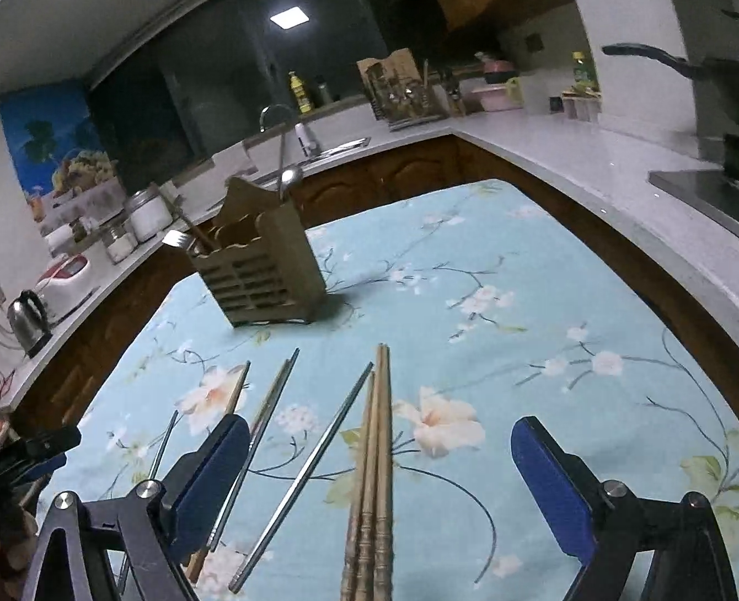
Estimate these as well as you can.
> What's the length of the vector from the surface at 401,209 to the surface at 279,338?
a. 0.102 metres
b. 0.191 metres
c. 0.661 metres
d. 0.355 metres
d.
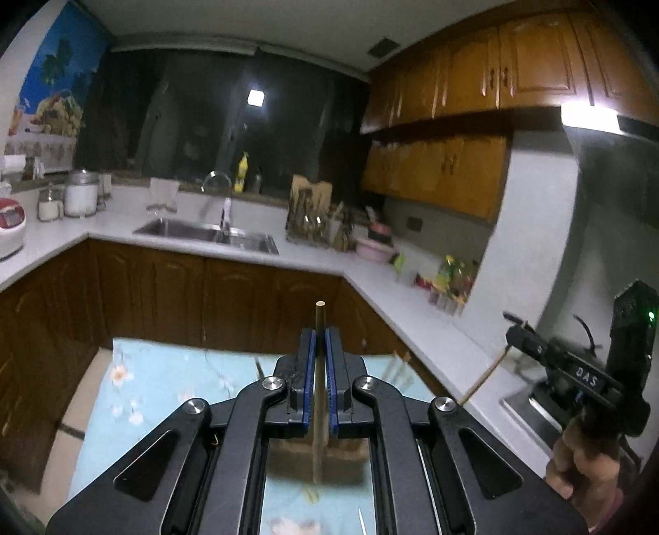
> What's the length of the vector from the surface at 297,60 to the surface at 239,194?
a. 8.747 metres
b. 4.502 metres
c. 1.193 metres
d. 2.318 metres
c.
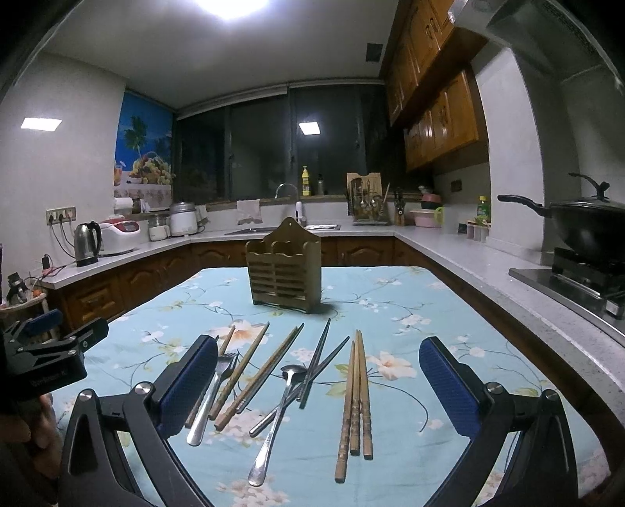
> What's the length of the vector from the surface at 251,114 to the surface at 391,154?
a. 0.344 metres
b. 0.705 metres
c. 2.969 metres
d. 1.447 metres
d.
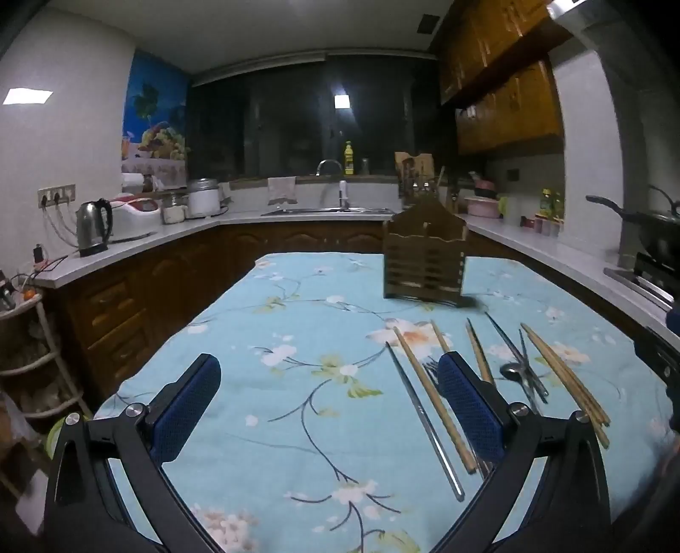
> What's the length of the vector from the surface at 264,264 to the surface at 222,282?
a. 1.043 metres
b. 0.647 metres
a.
